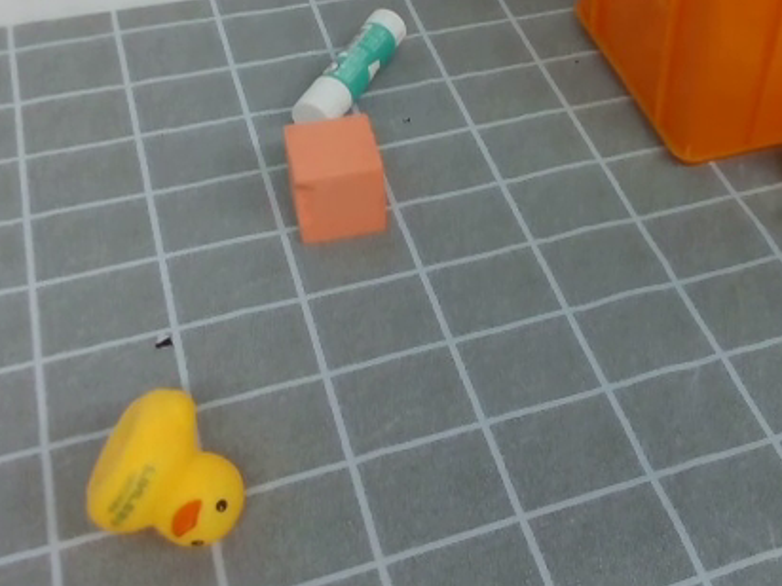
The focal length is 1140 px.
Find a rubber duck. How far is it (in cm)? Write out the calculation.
Location: (152, 478)
Opposite edges: (102, 452), (241, 480)
Size in pixels = √((241 − 102)² + (480 − 452)²) = 142 px
Physical size ≈ 4.5 cm
Distance from the camera = focal length × physical size ÷ size in pixels = 1140 × 4.5 ÷ 142 = 36.1 cm
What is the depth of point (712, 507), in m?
0.40
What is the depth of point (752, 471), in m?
0.41
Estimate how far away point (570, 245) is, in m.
0.49
